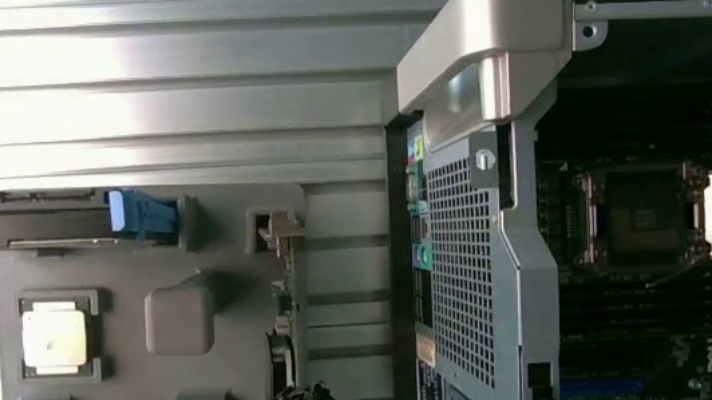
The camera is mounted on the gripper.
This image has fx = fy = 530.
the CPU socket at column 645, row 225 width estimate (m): 0.083
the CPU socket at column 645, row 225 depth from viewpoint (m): 0.365
